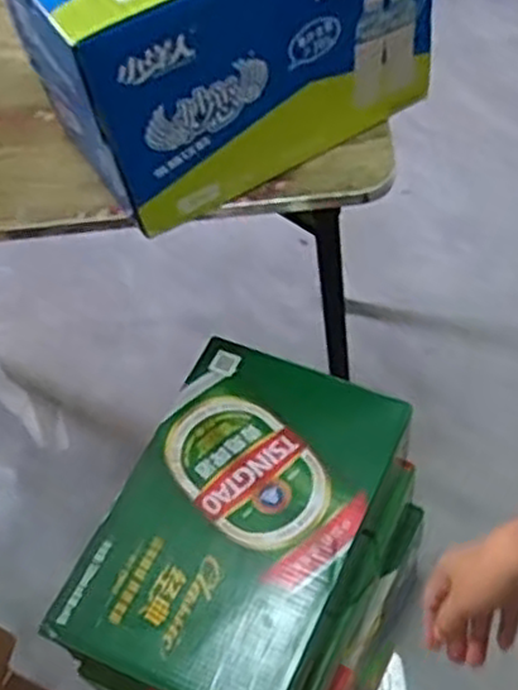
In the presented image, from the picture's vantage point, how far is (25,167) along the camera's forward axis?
92.1 centimetres

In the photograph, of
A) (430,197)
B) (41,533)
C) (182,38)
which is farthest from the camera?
(430,197)

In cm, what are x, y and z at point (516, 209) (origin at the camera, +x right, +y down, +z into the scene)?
(56.9, -29.8, 174.8)

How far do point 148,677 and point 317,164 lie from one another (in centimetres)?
55.4

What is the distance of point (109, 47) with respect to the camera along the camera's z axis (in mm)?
671

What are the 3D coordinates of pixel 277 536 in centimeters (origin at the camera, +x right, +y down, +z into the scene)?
(2.0, 21.0, 85.7)

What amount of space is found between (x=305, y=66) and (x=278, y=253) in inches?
38.01

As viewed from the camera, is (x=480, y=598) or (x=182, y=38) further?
(x=182, y=38)

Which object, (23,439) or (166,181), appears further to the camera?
(23,439)

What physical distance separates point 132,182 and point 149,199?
23mm

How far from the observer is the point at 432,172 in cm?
186.2

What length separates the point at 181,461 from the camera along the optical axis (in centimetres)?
92.3

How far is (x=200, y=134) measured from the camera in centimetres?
76.6

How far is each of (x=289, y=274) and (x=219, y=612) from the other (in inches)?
38.55

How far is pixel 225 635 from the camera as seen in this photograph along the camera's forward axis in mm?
809

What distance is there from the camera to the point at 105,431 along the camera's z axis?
1.61m

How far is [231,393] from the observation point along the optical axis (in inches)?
38.43

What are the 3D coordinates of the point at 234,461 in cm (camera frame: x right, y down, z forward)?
(-2.8, 13.6, 92.1)

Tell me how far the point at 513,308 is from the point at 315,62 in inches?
38.37

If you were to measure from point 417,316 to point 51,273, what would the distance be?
776 millimetres

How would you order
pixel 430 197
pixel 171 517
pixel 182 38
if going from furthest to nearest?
pixel 430 197
pixel 171 517
pixel 182 38

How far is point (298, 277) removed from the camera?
1.69m

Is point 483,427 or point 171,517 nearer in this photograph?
point 171,517
